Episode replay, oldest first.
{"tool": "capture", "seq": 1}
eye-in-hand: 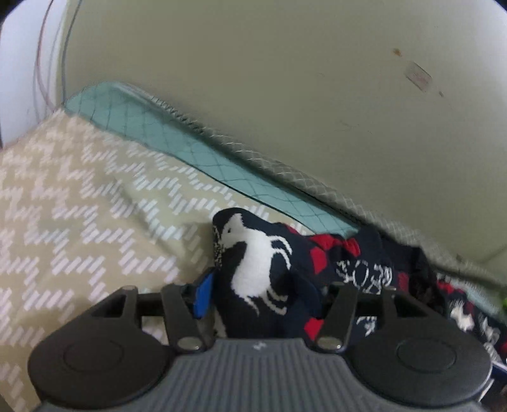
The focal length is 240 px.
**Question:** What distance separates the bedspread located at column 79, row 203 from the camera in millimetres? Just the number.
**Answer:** 157

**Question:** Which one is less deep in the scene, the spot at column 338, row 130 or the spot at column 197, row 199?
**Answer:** spot at column 197, row 199

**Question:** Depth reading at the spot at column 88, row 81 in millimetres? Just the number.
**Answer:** 278

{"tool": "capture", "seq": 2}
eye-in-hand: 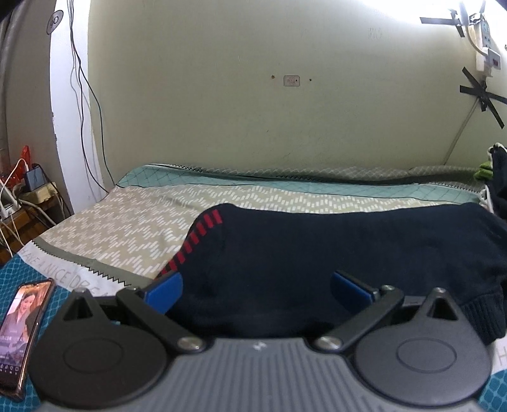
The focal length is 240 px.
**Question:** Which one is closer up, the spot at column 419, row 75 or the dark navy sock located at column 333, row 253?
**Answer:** dark navy sock located at column 333, row 253

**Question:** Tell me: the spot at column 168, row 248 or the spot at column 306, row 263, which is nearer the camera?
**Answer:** spot at column 306, row 263

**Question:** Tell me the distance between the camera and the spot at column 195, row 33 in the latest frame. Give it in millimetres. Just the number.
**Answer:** 422

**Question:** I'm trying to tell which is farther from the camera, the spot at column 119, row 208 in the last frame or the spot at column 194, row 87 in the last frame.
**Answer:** spot at column 194, row 87 in the last frame

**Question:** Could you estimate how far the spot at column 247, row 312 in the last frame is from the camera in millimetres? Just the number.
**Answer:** 155

